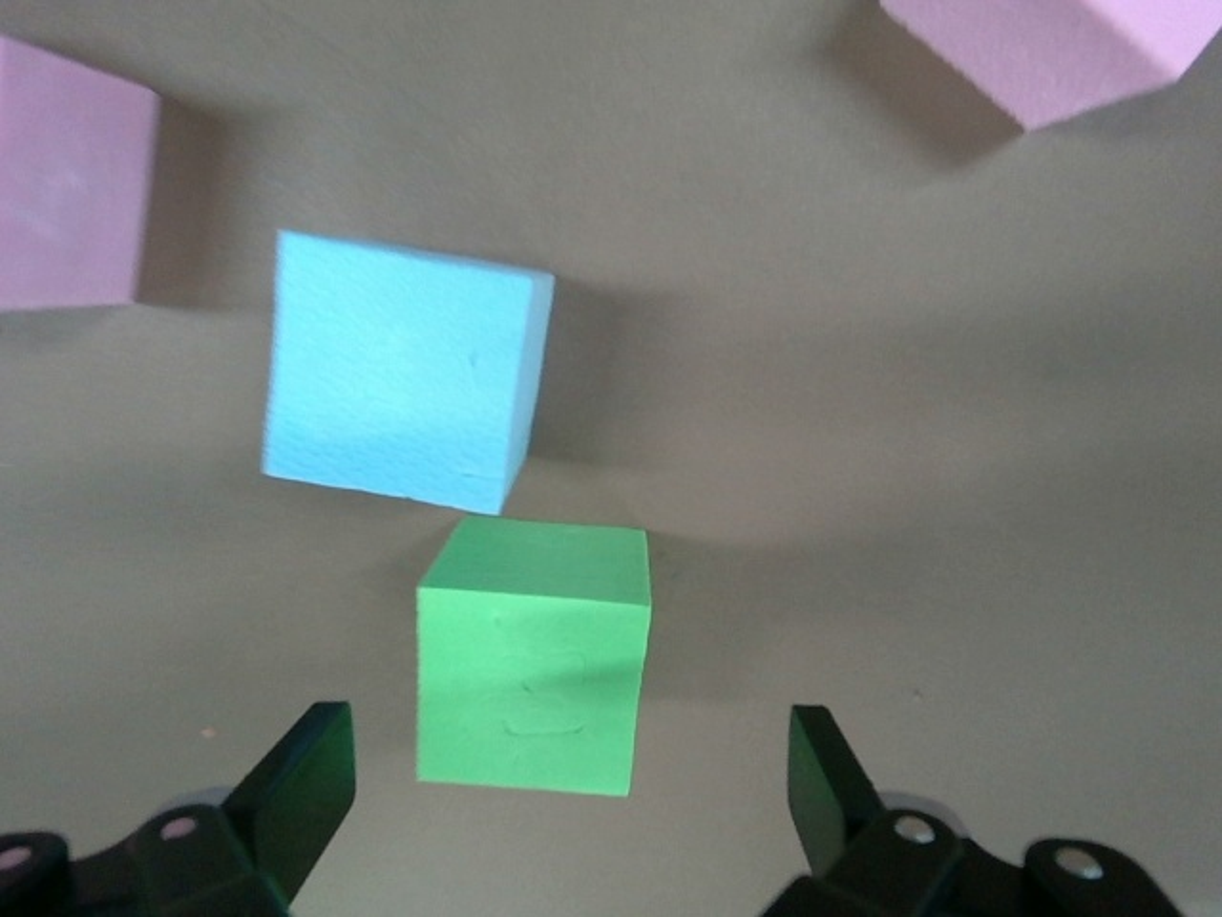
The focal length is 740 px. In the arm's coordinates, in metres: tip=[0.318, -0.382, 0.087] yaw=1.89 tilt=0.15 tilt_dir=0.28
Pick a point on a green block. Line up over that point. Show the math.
Green block: at (531, 629)
Where the gripper would land: (578, 669)
Offset right in the picture ≈ -0.013 m
Offset up in the picture ≈ 0.013 m
Picture right, in the arm's axes = (cos(yaw), sin(yaw)) = (cos(1.89), sin(1.89)) = (-0.314, 0.949)
Picture up, in the arm's axes = (-sin(yaw), cos(yaw)) = (-0.949, -0.314)
Move = offset right × picture right + offset up × picture up = -0.013 × (-0.314, 0.949) + 0.013 × (-0.949, -0.314) = (-0.008, -0.016) m
New position = tip + move = (0.318, -0.382) + (-0.008, -0.016) = (0.310, -0.398) m
Distance to move = √((-0.008)² + (-0.016)²) = 0.018 m
Lined up before moving (within 0.02 m)? 0.018 < 0.02, so yes
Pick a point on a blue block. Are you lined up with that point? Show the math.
Blue block: at (405, 352)
Where the gripper would land: (578, 669)
Offset right in the picture ≈ -0.039 m
Offset up in the picture ≈ 0.086 m
Picture right, in the arm's axes = (cos(yaw), sin(yaw)) = (cos(1.89), sin(1.89)) = (-0.314, 0.949)
Picture up, in the arm's axes = (-sin(yaw), cos(yaw)) = (-0.949, -0.314)
Move = offset right × picture right + offset up × picture up = -0.039 × (-0.314, 0.949) + 0.086 × (-0.949, -0.314) = (-0.069, -0.064) m
New position = tip + move = (0.318, -0.382) + (-0.069, -0.064) = (0.249, -0.446) m
Distance to move = √((-0.069)² + (-0.064)²) = 0.094 m
Lined up (within 0.02 m)? 0.094 ≥ 0.02, so no
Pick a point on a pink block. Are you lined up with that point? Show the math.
Pink block: at (79, 125)
Where the gripper would land: (578, 669)
Offset right in the picture ≈ -0.125 m
Offset up in the picture ≈ 0.144 m
Picture right, in the arm's axes = (cos(yaw), sin(yaw)) = (cos(1.89), sin(1.89)) = (-0.314, 0.949)
Picture up, in the arm's axes = (-sin(yaw), cos(yaw)) = (-0.949, -0.314)
Move = offset right × picture right + offset up × picture up = -0.125 × (-0.314, 0.949) + 0.144 × (-0.949, -0.314) = (-0.097, -0.164) m
New position = tip + move = (0.318, -0.382) + (-0.097, -0.164) = (0.221, -0.546) m
Distance to move = √((-0.097)² + (-0.164)²) = 0.191 m
Lined up (within 0.02 m)? 0.191 ≥ 0.02, so no
